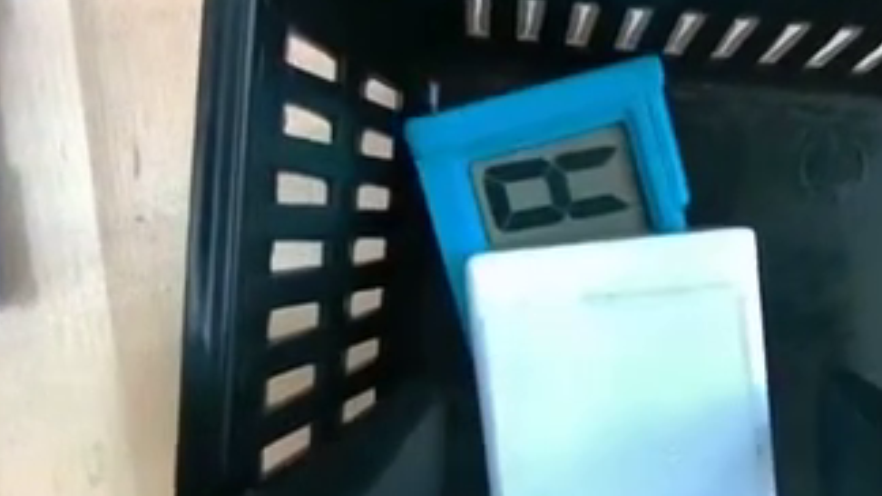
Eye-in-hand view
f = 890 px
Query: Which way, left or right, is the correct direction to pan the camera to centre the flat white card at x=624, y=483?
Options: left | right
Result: right
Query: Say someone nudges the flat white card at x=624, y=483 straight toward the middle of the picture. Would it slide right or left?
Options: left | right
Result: left
